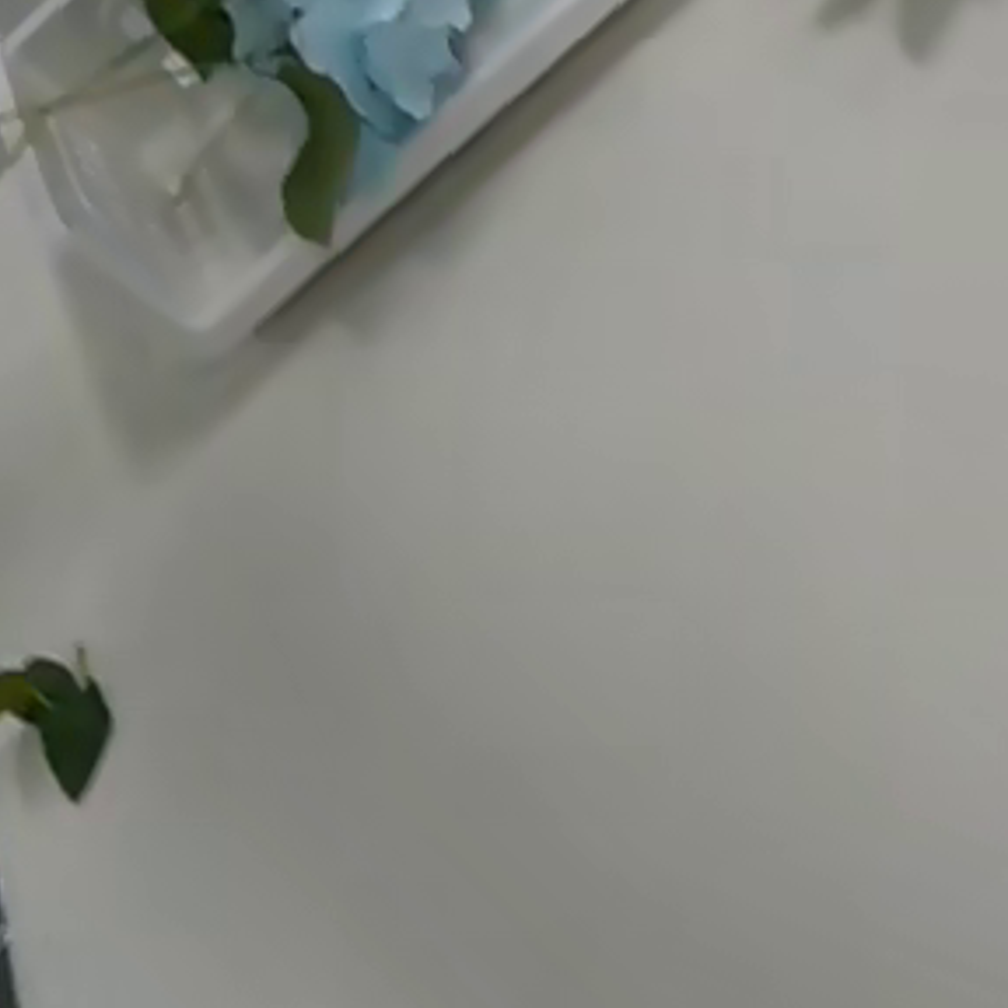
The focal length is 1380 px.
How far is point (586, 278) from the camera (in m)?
0.644
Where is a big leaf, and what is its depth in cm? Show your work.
Location: (320, 176)
Endpoints: (317, 73), (325, 241)
Apparent size = √((325 − 317)² + (241 − 73)²) = 168 px
Real size ≈ 8.3 cm
Distance from the camera = focal length × real size ÷ apparent size = 1380 × 8.3 ÷ 168 = 68.2 cm
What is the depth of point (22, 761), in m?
0.663
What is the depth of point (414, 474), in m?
0.632
